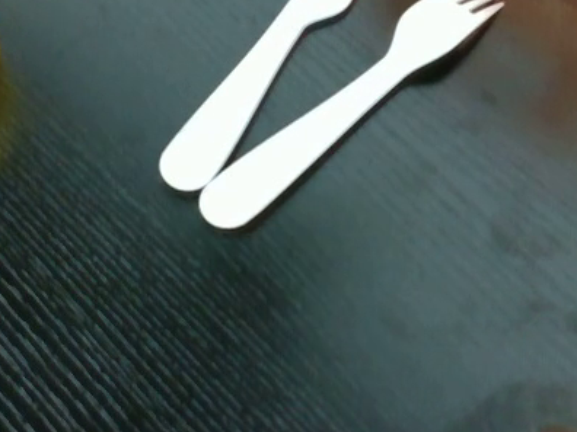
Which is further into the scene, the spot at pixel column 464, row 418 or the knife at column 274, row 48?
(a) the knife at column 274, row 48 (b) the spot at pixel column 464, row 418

a

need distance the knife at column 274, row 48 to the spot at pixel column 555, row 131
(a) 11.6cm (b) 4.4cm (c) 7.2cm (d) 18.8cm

a

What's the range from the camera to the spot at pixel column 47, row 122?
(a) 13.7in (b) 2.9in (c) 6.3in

a

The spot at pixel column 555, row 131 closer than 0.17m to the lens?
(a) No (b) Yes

a

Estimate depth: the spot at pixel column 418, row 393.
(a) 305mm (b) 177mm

a

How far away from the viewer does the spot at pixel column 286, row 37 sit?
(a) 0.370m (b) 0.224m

a

